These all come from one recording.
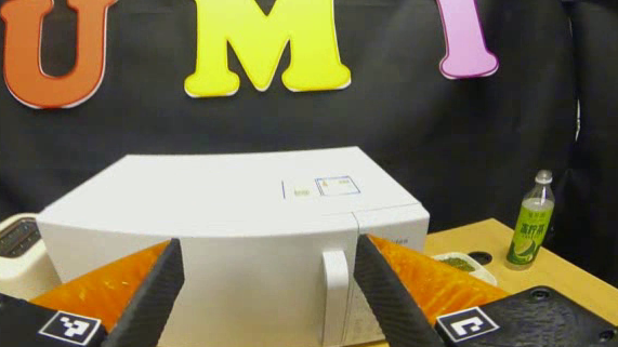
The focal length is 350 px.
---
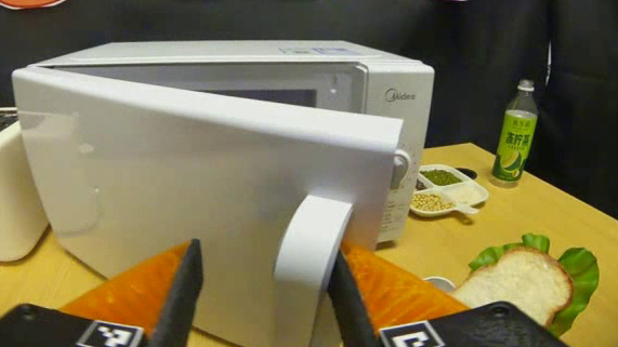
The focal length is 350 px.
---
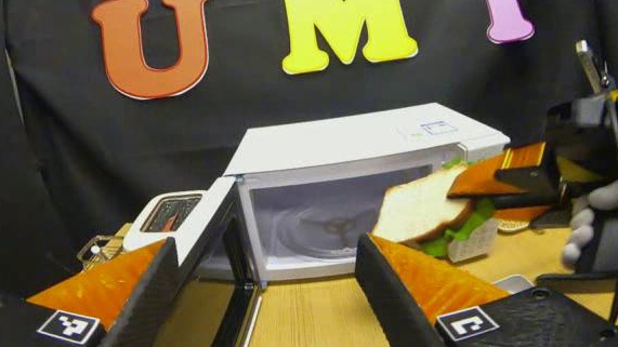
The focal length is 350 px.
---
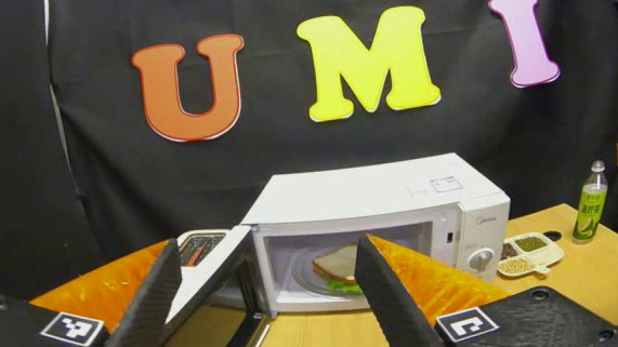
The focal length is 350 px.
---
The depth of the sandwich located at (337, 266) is 63.2 centimeters.
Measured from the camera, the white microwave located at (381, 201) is 51.3 centimeters away.
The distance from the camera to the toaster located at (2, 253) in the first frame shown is 30.4 centimeters.
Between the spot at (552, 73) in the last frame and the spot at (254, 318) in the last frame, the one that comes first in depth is the spot at (254, 318) in the last frame.
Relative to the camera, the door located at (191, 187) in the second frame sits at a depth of 16.4 centimeters.
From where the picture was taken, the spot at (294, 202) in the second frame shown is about 14.7 centimeters away.
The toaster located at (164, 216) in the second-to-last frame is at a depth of 50.7 centimeters.
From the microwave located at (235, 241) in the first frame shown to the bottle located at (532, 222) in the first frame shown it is 44.9 centimeters.
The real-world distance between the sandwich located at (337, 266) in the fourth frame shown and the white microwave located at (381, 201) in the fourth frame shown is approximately 19.9 centimeters.
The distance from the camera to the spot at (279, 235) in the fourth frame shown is 50.3 centimeters.
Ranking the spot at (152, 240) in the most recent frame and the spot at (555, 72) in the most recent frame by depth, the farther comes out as the spot at (152, 240) in the most recent frame.
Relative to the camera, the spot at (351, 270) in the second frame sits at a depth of 12.5 centimeters.
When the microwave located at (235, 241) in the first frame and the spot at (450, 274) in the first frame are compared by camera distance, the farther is the microwave located at (235, 241) in the first frame.
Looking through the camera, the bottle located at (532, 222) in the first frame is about 46.6 centimeters away.
